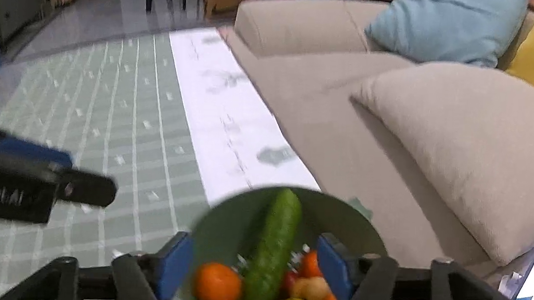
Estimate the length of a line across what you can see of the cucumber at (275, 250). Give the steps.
Physical size ≈ 3.6 cm
Edges: (257, 244), (291, 257)
Size in pixels = √((291 − 257)² + (257 − 244)²) = 36 px
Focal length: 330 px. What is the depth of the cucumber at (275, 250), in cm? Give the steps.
Depth = focal length × physical size ÷ size in pixels = 330 × 3.6 ÷ 36 = 33.0 cm
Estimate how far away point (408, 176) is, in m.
0.47
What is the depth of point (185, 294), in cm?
26.9
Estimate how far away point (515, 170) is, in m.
0.35
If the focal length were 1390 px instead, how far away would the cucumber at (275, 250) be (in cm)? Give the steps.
Depth = focal length × physical size ÷ size in pixels = 1390 × 3.6 ÷ 36 = 139.0 cm
